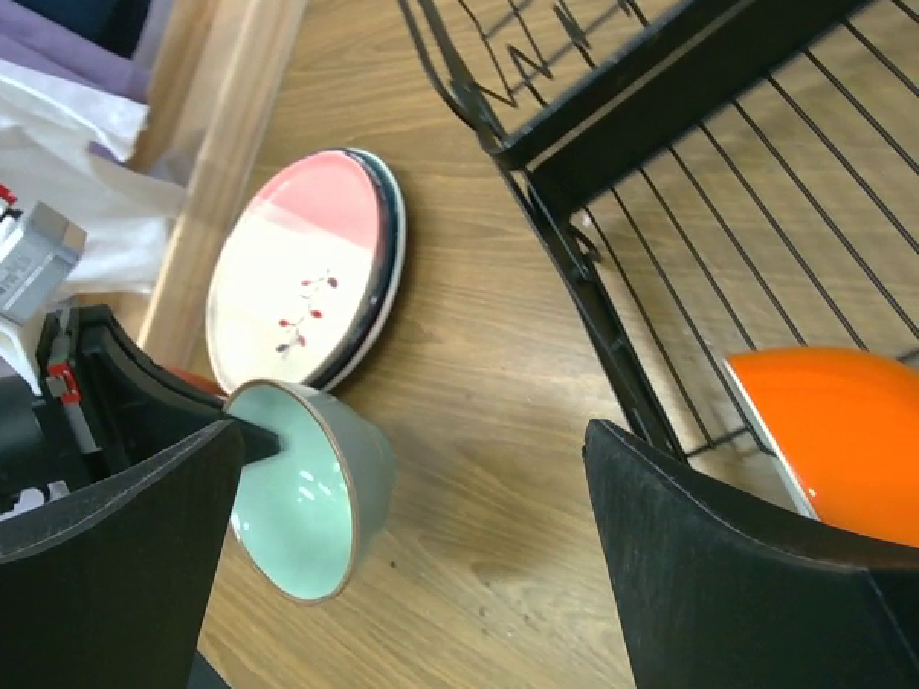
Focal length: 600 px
### How far do I need to slide sideways to line up with the mug at [310, 504]? Answer in a sentence.
Taken left-right from the claw, the mug at [310, 504] is located 6.4 centimetres left.

### What's the distance from the claw tips to the orange bowl at [835, 410]? Answer in a sentence.
Right now, the orange bowl at [835, 410] is 12.2 centimetres from the gripper tips.

### Does the TCP fall short of the mug at [310, 504] after 20 centimetres along its heading? Yes or no?
no

